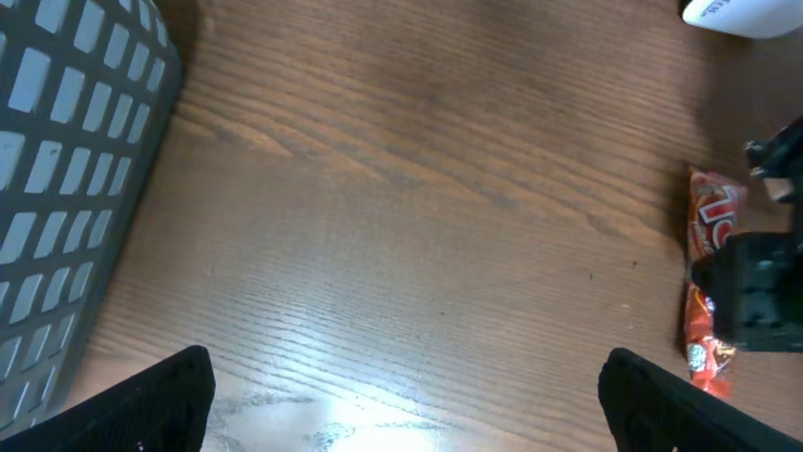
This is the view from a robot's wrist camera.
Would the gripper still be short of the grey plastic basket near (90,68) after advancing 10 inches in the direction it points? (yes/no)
no
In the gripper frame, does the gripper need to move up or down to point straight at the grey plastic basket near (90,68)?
up
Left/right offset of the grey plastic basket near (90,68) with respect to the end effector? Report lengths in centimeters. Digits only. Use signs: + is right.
-15.7
